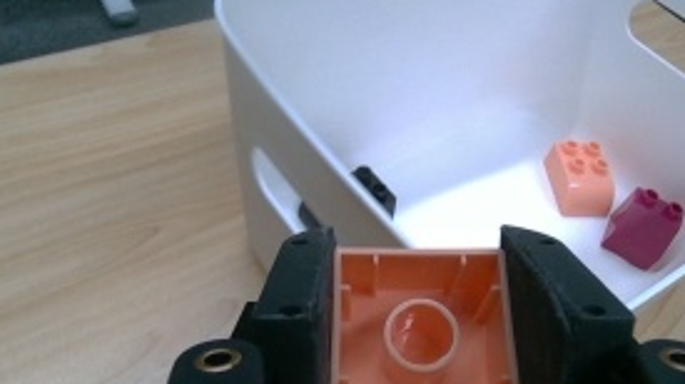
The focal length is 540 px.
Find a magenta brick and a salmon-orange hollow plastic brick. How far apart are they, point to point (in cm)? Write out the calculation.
Magenta brick: at (643, 223), depth ≈ 31.9 cm
Salmon-orange hollow plastic brick: at (579, 165), depth ≈ 34.2 cm
Gap across the image ≈ 4.7 cm
Depth gap = 34.2 − 31.9 = 2.3 cm
Straight-line distance = √(gap across the image² + depth gap²) = √(4.7² + 2.3²) = 5.2 cm
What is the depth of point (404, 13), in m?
0.272
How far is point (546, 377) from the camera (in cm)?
8.0
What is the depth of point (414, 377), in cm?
9.3
